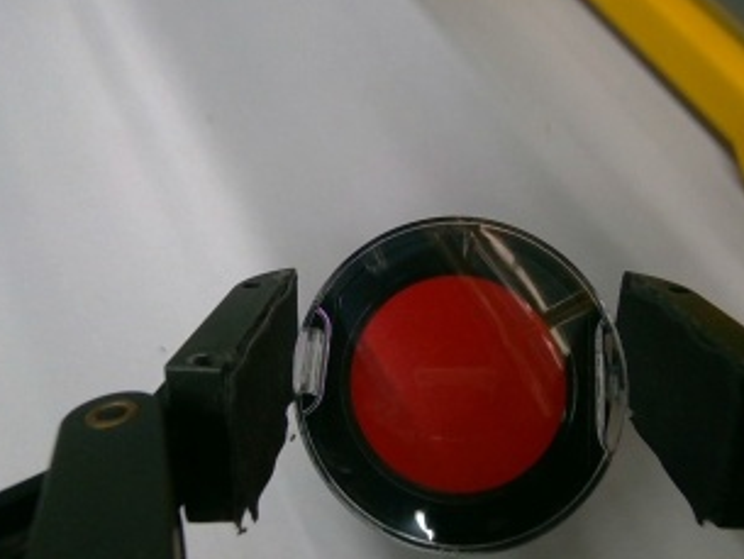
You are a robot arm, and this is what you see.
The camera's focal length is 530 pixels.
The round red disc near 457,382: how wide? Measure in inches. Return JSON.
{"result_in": 1.3}
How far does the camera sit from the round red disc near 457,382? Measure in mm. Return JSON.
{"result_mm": 84}
